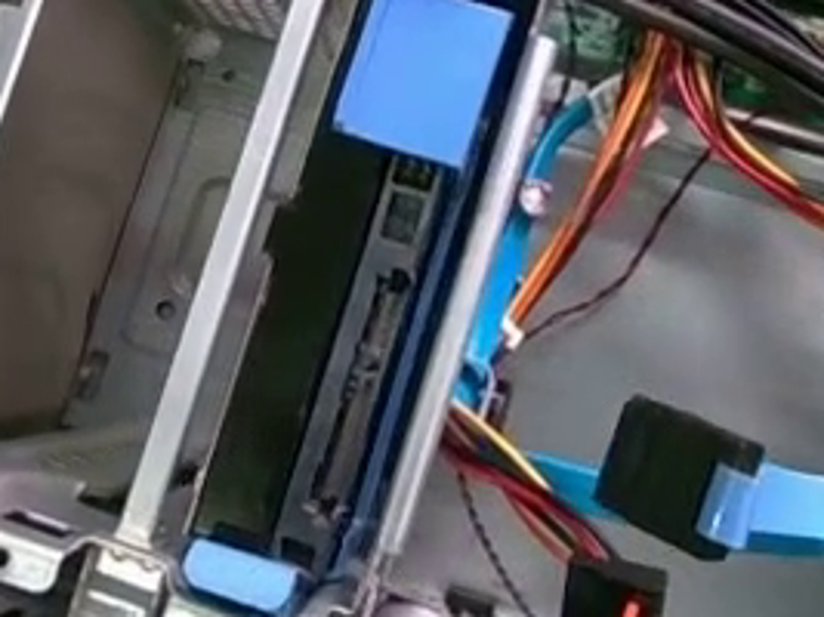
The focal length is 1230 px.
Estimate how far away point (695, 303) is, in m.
0.347
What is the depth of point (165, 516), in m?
0.196
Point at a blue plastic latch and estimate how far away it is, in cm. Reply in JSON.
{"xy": [217, 572], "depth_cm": 18.5}
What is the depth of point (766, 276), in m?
0.346
